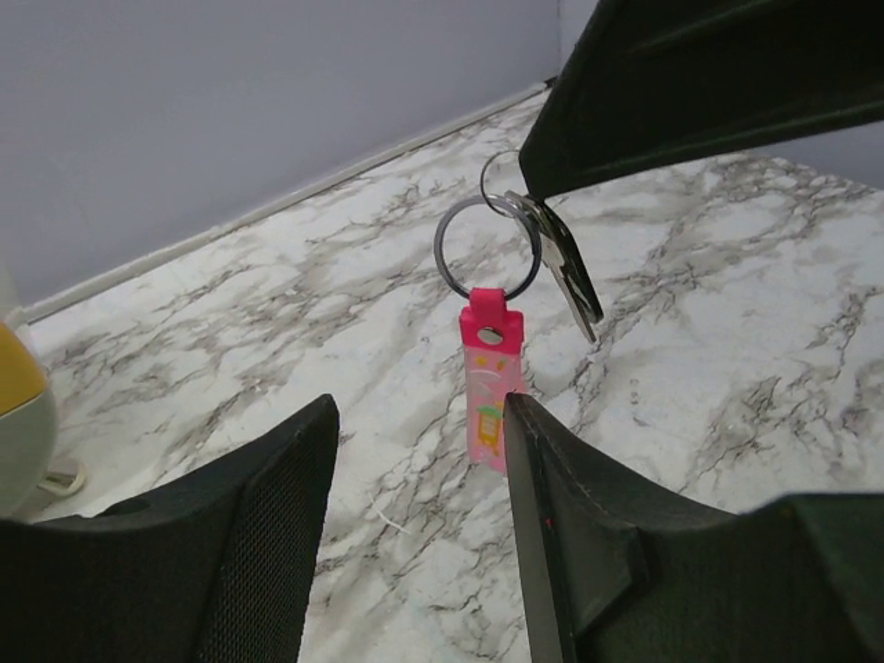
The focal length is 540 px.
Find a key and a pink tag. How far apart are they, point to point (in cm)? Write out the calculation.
Key: at (562, 258), depth ~ 13.9 cm
Pink tag: at (492, 330), depth ~ 15.6 cm
Offset across the image ~ 2.5 cm
Depth offset = 15.6 - 13.9 = 1.7 cm
Total distance = sqrt(offset across the image**2 + depth offset**2) = sqrt(2.5**2 + 1.7**2) = 3.0 cm
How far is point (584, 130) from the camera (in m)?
0.12
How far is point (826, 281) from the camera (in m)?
0.45
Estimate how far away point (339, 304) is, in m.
0.49
